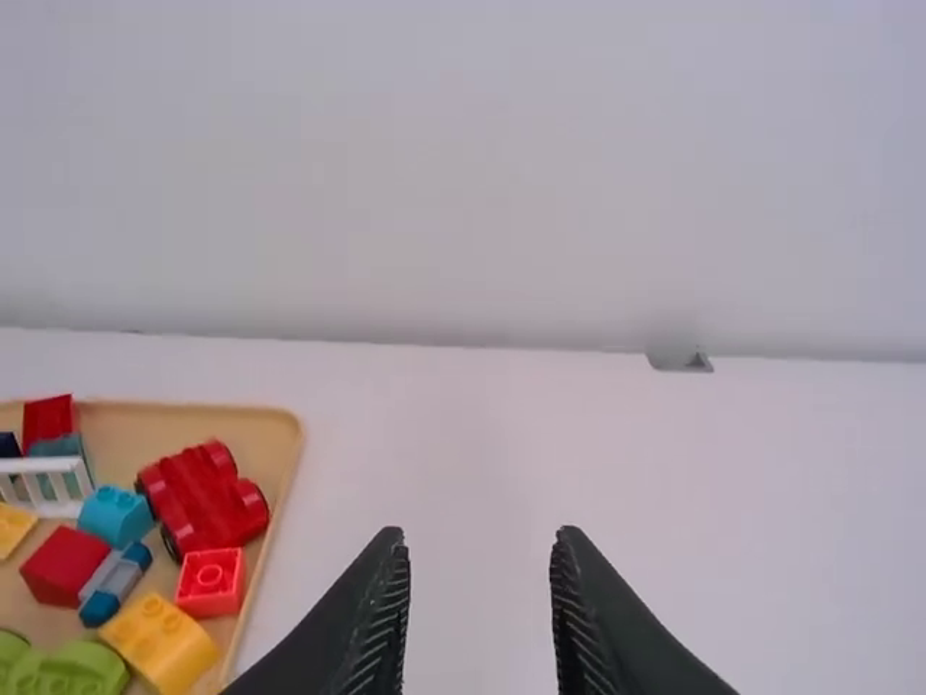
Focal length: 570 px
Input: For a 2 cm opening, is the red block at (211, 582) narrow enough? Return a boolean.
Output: False
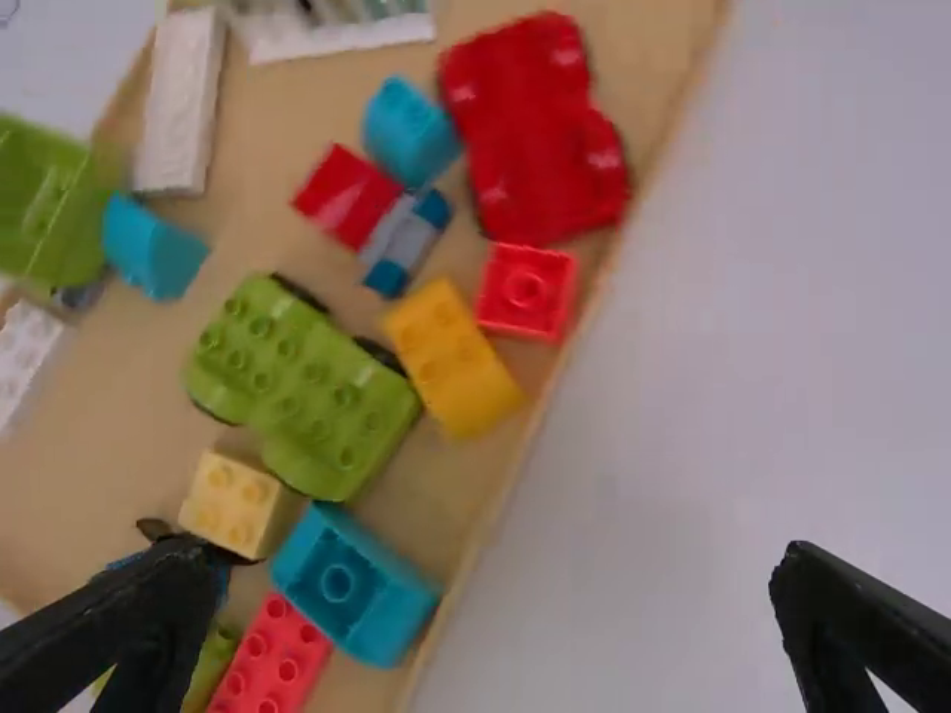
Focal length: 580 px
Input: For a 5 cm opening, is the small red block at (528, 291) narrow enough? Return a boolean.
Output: True
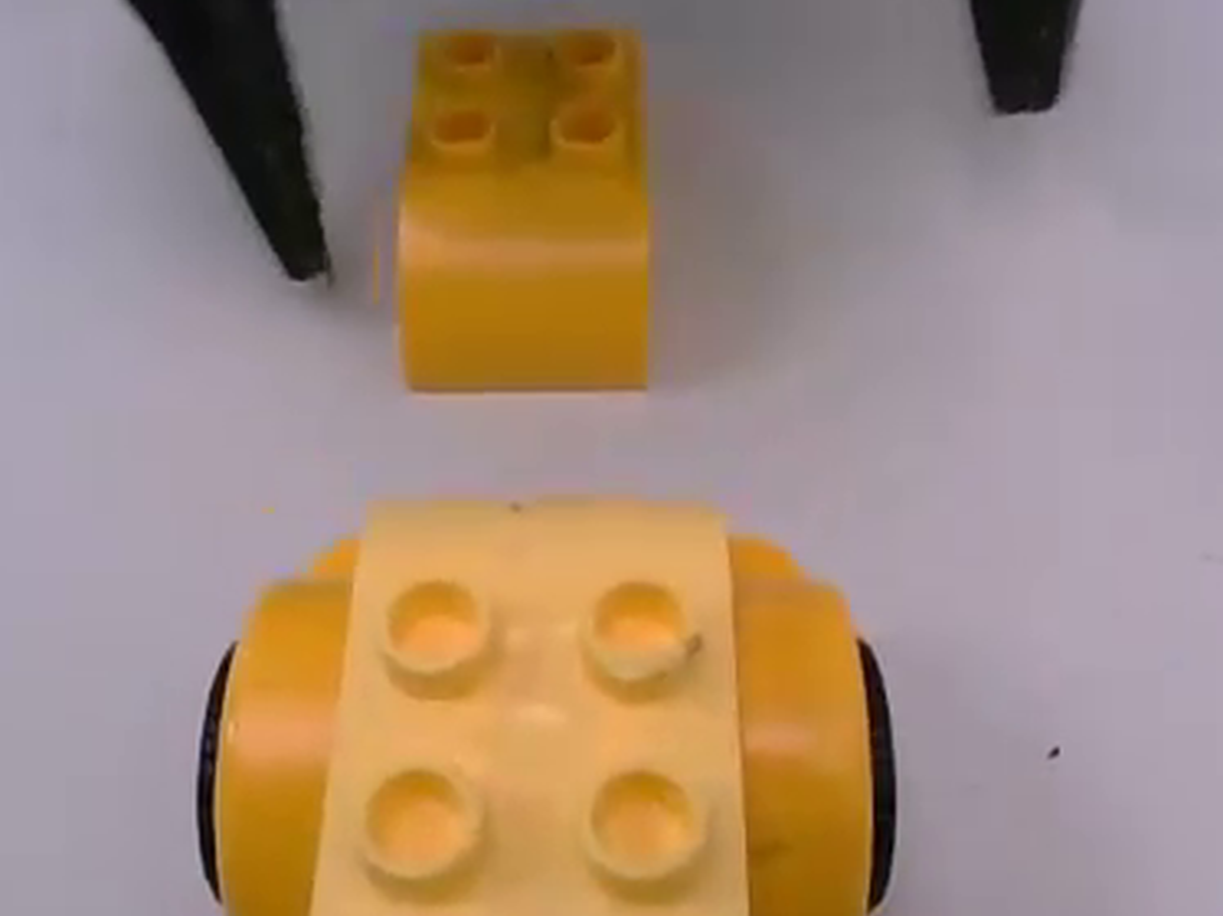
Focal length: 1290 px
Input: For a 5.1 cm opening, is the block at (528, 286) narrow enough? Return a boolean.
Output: True
